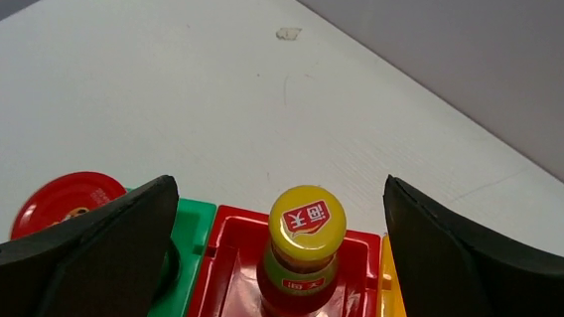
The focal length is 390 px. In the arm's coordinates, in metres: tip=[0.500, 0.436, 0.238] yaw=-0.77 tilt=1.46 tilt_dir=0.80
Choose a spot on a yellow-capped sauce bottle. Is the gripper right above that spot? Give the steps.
Yellow-capped sauce bottle: pixel (297, 271)
Where the gripper would land: (279, 206)
Offset right in the image ≈ 0.009 m
Offset up in the image ≈ -0.019 m
Image right, in the arm's axes = (cos(yaw), sin(yaw)) = (cos(-0.77), sin(-0.77)) = (0.718, -0.696)
Image up, in the arm's axes = (-sin(yaw), cos(yaw)) = (0.696, 0.718)
Move = offset right * image right + offset up * image up = 0.009 * (0.718, -0.696) + (-0.019) * (0.696, 0.718) = (-0.007, -0.020) m
Goal = tip + move = (0.500, 0.436) + (-0.007, -0.020) = (0.493, 0.416) m
Length of the move = sqrt((-0.007)^2 + (-0.020)^2) = 0.021 m
Lined up (within 0.02 m)? 0.021 >= 0.02, so no
